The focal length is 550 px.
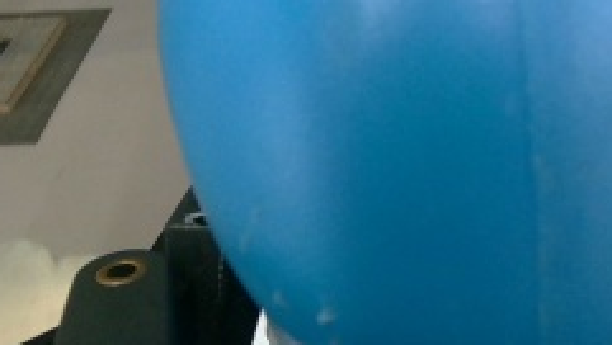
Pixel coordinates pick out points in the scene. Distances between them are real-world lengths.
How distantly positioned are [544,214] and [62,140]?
143.3cm

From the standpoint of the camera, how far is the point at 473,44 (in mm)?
44

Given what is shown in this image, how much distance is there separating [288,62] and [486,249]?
0.024 metres

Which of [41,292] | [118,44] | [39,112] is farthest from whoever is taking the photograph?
[118,44]

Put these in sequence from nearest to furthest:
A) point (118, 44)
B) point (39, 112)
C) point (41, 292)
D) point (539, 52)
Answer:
point (539, 52) → point (41, 292) → point (39, 112) → point (118, 44)

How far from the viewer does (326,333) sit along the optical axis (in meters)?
0.053

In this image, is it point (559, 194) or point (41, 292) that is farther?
point (41, 292)

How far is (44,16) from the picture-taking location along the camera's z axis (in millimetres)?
1773

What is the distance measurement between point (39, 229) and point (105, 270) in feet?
3.952

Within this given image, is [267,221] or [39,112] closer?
[267,221]

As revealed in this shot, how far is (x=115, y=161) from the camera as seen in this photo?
1.277 metres

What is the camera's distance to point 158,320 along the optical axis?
0.067 meters

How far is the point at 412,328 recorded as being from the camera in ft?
0.168

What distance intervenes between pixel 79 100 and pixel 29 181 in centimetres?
27.5

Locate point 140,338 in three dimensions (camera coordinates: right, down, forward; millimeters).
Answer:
(-18, 18, 64)

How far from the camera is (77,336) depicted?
0.064 metres

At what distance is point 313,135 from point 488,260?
1.9 cm

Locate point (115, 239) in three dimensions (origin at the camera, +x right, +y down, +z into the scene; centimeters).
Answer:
(-37.0, 13.0, 112.3)

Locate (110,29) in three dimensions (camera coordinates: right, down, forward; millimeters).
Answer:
(-580, -431, 1677)

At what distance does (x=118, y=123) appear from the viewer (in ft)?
4.491

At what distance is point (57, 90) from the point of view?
4.888 feet

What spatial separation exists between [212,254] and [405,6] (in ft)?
0.162
